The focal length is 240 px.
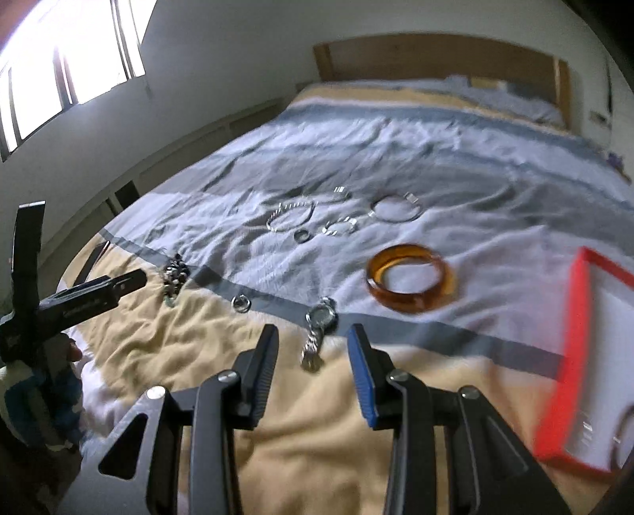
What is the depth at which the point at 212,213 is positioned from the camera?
1.301ft

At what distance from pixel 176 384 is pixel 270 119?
82.36 inches

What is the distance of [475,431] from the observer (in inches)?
1.79

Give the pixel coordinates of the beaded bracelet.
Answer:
(173,277)

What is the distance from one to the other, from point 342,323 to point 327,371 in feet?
0.145

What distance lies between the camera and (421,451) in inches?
1.73

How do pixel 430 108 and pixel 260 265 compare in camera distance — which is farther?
pixel 430 108

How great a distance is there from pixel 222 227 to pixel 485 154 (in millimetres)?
543

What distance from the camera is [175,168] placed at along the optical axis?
3.957 ft

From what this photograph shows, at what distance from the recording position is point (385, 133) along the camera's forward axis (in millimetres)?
547

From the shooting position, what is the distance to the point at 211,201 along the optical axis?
442mm

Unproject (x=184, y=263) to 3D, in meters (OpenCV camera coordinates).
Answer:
(-0.178, -0.005, 0.304)

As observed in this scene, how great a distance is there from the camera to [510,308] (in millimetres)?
158

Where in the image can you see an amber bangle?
(413, 280)

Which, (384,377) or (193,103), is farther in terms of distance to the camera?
(193,103)

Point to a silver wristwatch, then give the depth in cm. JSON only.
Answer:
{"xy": [317, 333], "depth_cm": 19.4}

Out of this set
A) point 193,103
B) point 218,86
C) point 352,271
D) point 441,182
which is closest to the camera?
point 352,271

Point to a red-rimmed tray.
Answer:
(570, 357)

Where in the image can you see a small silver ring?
(241, 303)

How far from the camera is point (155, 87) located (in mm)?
871

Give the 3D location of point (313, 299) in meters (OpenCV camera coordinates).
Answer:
(0.000, 0.030, 0.221)

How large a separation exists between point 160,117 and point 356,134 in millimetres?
1178
